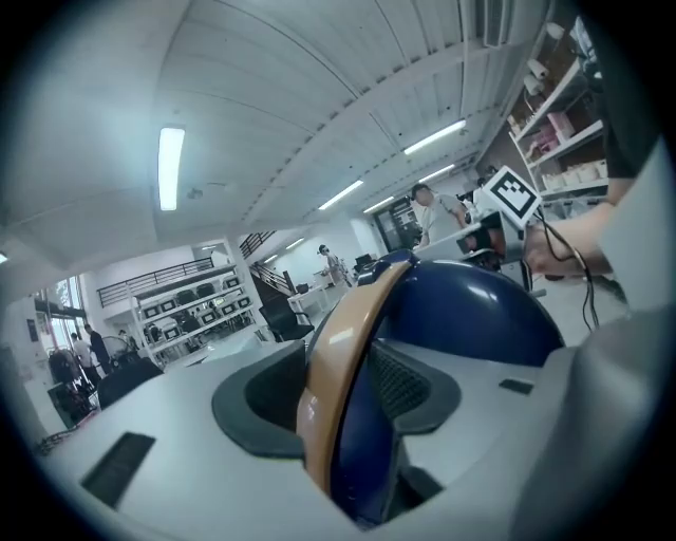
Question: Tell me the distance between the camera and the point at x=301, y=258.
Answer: 5.70 m

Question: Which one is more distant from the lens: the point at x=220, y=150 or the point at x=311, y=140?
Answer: the point at x=311, y=140

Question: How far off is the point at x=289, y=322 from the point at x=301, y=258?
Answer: 3.58 m

